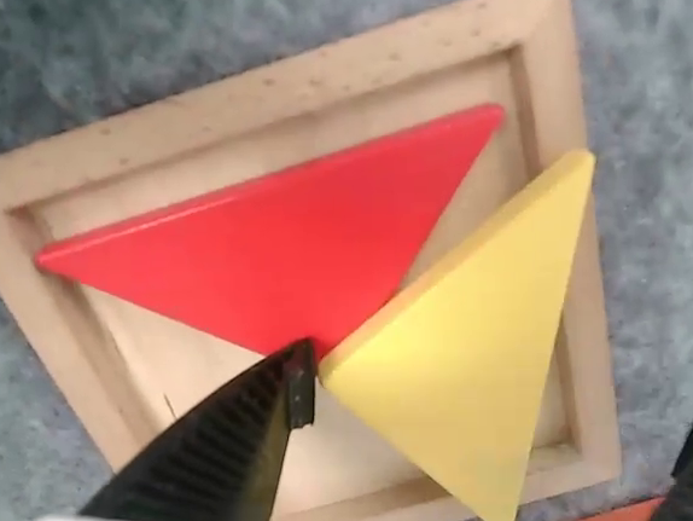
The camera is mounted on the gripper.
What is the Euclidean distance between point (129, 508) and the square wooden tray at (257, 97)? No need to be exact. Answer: 7 centimetres
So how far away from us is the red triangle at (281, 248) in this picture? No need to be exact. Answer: 12 centimetres
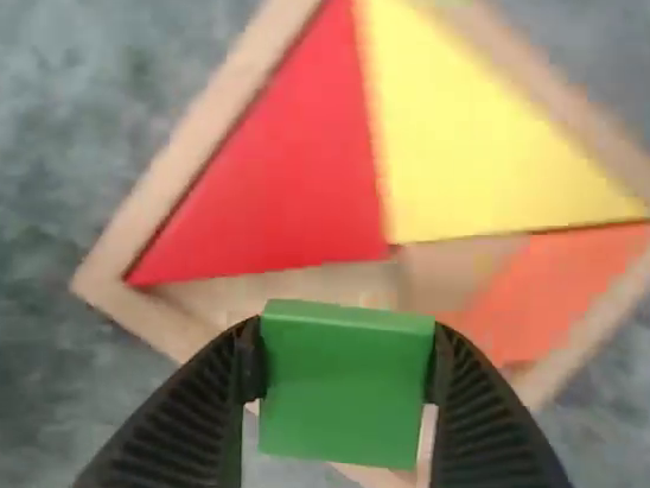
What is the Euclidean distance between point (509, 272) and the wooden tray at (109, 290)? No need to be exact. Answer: 11 centimetres
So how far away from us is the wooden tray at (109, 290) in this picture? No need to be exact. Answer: 15 centimetres
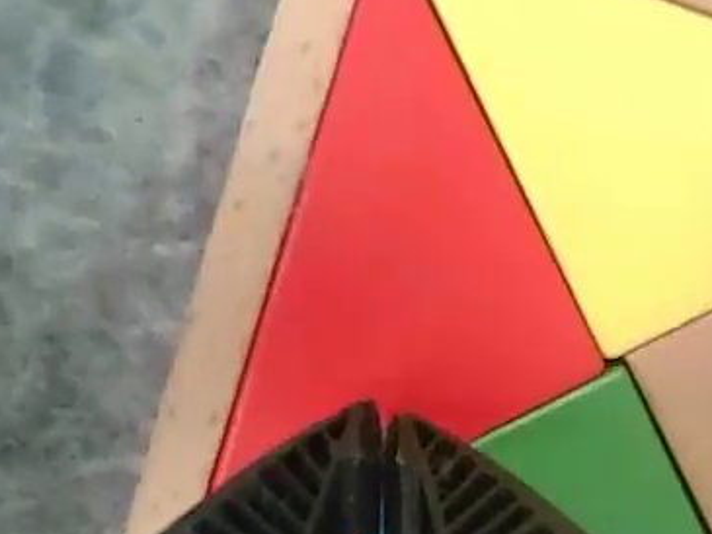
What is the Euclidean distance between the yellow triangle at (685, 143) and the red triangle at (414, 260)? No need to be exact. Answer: 4 centimetres
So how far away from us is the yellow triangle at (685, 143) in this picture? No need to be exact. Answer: 13 centimetres
